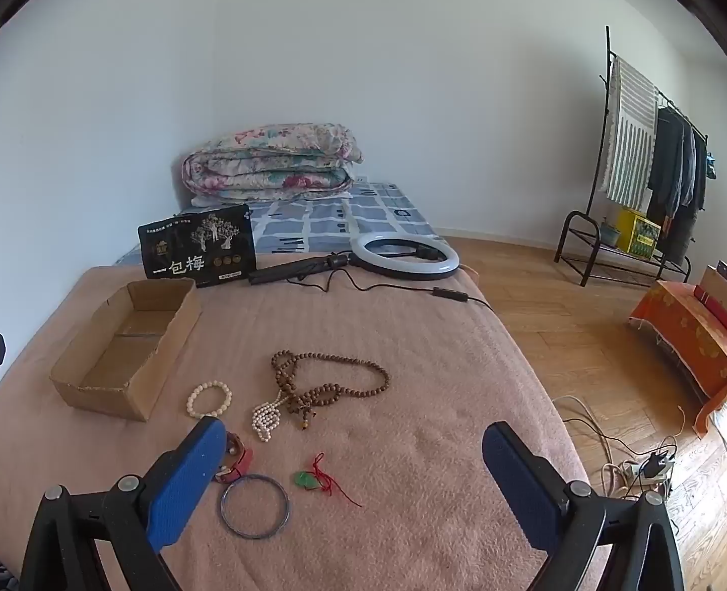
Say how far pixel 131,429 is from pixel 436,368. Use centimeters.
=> Approx. 41.3 cm
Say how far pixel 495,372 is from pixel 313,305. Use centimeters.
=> Approx. 31.7 cm
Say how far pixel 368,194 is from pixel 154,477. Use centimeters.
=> Approx. 142.7 cm
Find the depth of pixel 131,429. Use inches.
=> Approx. 10.8 in
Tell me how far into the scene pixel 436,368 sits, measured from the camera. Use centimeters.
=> Approx. 41.2 cm
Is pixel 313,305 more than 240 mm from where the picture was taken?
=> Yes
